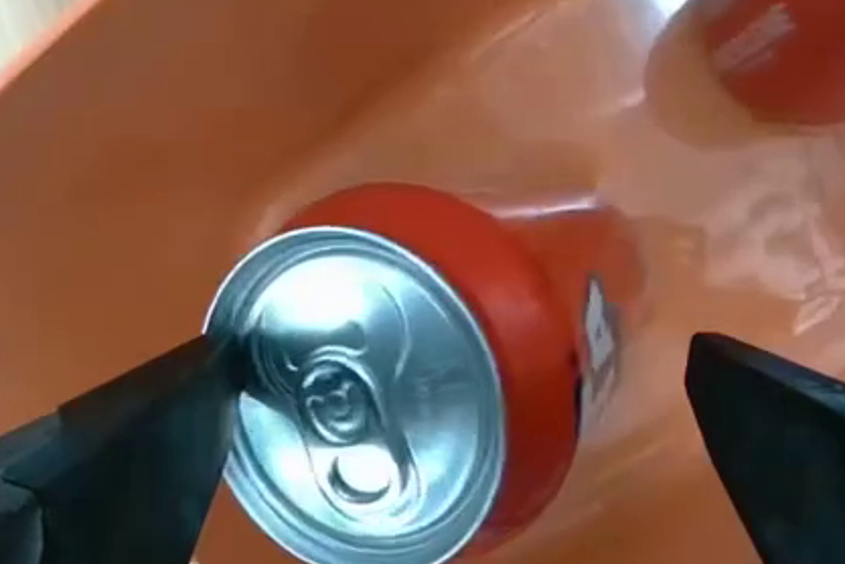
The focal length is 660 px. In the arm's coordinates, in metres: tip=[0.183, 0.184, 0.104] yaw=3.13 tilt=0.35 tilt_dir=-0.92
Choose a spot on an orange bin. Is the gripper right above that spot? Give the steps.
Orange bin: pixel (420, 31)
Where the gripper would land: (471, 363)
Gap right in the picture: about -0.027 m
Gap up in the picture: about 0.076 m
Picture right, in the arm's axes = (cos(yaw), sin(yaw)) = (cos(3.13), sin(3.13)) = (-1.000, 0.012)
Picture up, in the arm's axes = (-sin(yaw), cos(yaw)) = (-0.012, -1.000)
Move = gap right * picture right + gap up * picture up = -0.027 * (-1.000, 0.012) + 0.076 * (-0.012, -1.000) = (0.026, -0.076) m
New position = tip + move = (0.183, 0.184) + (0.026, -0.076) = (0.209, 0.108) m
Distance to move = sqrt(0.026^2 + (-0.076)^2) = 0.080 m
Lined up (within 0.02 m)? 0.080 >= 0.02, so no
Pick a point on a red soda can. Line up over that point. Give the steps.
Red soda can: pixel (420, 313)
Where the gripper would land: (471, 363)
Gap right in the picture: about -0.006 m
Gap up in the picture: about 0.011 m
Picture right, in the arm's axes = (cos(yaw), sin(yaw)) = (cos(3.13), sin(3.13)) = (-1.000, 0.012)
Picture up, in the arm's axes = (-sin(yaw), cos(yaw)) = (-0.012, -1.000)
Move = gap right * picture right + gap up * picture up = -0.006 * (-1.000, 0.012) + 0.011 * (-0.012, -1.000) = (0.006, -0.011) m
New position = tip + move = (0.183, 0.184) + (0.006, -0.011) = (0.189, 0.173) m
Distance to move = sqrt(0.006^2 + (-0.011)^2) = 0.013 m
Lined up before the move (within 0.02 m)? 0.013 < 0.02, so yes
